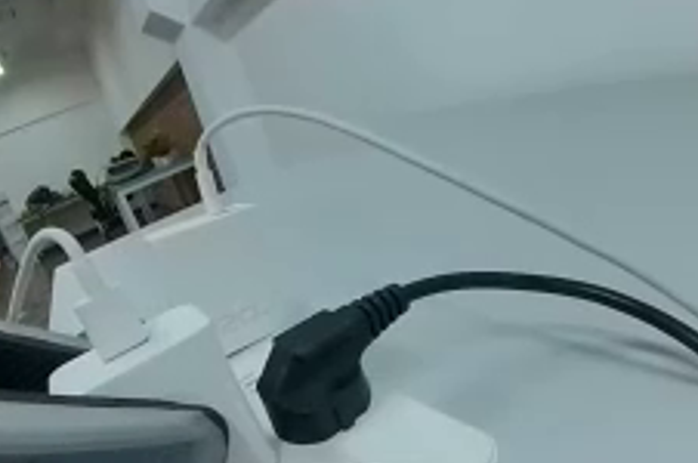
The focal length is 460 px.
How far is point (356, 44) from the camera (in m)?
1.56
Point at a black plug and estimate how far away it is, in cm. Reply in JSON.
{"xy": [310, 381], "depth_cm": 13.8}
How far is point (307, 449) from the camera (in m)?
0.14
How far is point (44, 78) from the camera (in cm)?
502.4
